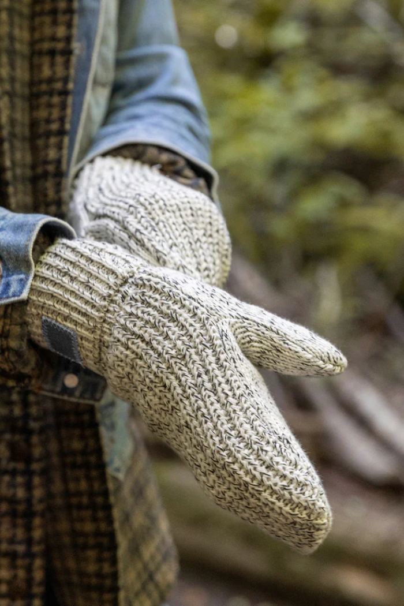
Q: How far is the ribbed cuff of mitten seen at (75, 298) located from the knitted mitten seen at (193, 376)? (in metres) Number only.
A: 0.100
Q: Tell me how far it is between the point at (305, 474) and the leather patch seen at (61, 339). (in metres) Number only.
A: 0.185
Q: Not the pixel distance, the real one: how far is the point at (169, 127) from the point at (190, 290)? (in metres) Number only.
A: 0.233
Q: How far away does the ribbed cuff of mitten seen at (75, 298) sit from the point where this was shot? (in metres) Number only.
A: 0.554
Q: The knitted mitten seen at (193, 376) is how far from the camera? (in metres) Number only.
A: 0.515
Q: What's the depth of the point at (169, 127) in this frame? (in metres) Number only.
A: 0.717
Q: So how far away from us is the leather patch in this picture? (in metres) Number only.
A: 0.561
